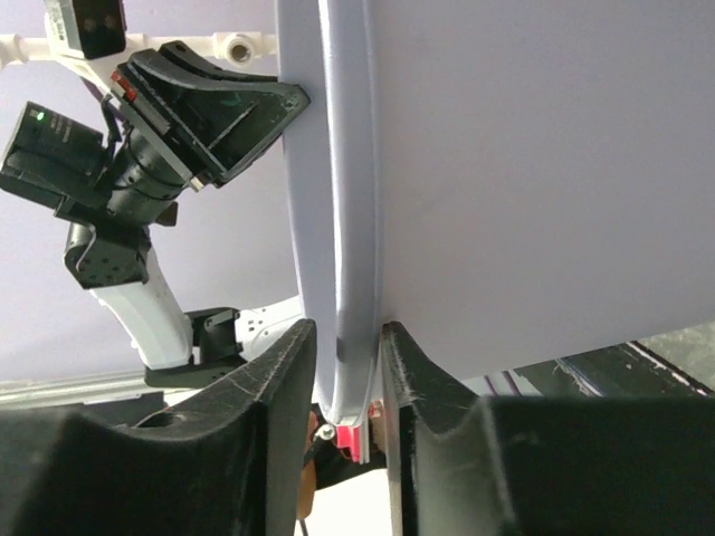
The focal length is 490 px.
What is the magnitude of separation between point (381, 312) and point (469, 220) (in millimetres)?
36

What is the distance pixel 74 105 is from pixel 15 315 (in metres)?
0.36

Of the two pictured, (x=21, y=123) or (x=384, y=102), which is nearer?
(x=384, y=102)

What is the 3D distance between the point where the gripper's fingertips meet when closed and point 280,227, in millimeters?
726

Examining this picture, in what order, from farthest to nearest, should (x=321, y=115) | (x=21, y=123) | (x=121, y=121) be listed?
(x=121, y=121), (x=21, y=123), (x=321, y=115)

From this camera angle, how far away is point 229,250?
853mm

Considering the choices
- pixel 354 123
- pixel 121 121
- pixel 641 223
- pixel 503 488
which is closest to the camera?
pixel 503 488

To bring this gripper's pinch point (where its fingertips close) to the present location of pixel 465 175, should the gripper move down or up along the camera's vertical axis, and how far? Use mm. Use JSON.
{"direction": "up", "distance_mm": 43}

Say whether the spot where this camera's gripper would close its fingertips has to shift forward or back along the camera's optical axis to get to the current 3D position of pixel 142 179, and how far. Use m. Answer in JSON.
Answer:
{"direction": "forward", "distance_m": 0.221}

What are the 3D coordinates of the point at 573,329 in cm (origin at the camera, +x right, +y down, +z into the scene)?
(7.4, 2.1, 16.3)

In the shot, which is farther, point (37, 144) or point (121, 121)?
point (121, 121)

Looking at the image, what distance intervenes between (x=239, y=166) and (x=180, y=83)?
0.07 metres

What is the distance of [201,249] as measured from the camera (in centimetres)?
84.0

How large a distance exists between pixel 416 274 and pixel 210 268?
766 mm

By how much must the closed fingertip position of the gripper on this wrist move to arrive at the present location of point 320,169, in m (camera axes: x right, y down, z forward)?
(-0.021, -0.081, 0.160)

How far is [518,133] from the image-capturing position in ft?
0.42

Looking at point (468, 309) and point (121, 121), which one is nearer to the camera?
point (468, 309)

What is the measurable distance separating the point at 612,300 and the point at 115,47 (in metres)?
0.36

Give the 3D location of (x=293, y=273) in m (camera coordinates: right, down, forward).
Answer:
(-0.118, 0.009, 0.895)

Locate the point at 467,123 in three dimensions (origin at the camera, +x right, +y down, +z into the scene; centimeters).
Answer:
(2.9, -3.8, 12.5)

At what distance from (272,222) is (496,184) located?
0.74m

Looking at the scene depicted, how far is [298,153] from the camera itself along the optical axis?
32.1 centimetres

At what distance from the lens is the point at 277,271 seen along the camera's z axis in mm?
887

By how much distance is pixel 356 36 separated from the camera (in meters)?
0.11

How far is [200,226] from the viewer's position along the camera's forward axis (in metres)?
0.82

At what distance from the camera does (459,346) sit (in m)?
0.16

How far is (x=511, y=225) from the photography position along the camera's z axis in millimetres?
140
